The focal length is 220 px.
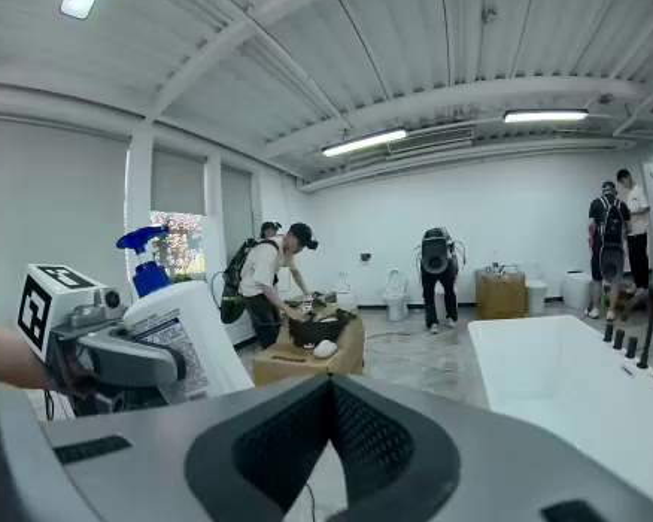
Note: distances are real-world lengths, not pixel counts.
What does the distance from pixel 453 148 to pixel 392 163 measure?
1.04 metres

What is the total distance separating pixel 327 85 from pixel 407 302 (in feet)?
12.12

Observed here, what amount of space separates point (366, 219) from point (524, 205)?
114.82 inches

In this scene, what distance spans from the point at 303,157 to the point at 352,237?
5.972ft

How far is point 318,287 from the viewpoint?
4.69 metres

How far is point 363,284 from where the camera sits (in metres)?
4.50

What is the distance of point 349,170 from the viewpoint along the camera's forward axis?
4013 millimetres

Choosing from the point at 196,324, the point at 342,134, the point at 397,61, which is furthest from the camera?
the point at 342,134

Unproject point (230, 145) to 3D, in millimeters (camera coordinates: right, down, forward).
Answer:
(-1361, -1633, 2871)

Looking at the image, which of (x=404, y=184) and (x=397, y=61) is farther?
(x=404, y=184)

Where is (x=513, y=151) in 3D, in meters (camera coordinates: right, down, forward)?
(3.016, -1.798, 2.806)

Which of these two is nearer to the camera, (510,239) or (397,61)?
(397,61)

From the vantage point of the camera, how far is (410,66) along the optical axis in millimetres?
1846

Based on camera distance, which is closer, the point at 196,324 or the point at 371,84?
the point at 196,324

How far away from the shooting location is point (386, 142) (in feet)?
10.79

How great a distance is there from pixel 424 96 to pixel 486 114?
1212mm

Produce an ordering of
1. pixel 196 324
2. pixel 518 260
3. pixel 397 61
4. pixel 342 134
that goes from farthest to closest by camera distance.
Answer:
pixel 518 260, pixel 342 134, pixel 397 61, pixel 196 324

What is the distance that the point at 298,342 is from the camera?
1.64 m

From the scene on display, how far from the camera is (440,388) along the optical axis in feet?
5.28

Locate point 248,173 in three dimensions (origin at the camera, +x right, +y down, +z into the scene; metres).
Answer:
(-1.316, -1.465, 3.564)

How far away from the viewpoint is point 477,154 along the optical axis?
3.04 m

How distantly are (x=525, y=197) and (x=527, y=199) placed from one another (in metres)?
0.04

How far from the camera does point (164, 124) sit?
2134 mm
